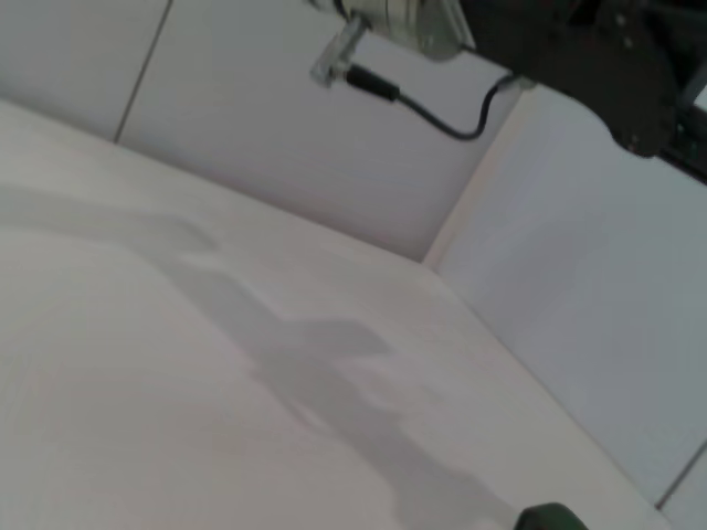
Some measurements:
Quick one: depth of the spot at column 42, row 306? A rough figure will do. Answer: 28 centimetres
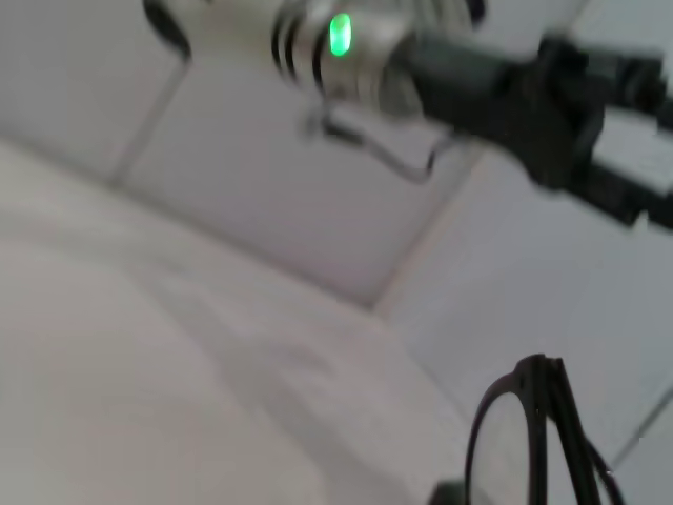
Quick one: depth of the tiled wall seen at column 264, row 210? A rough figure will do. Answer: 69 centimetres
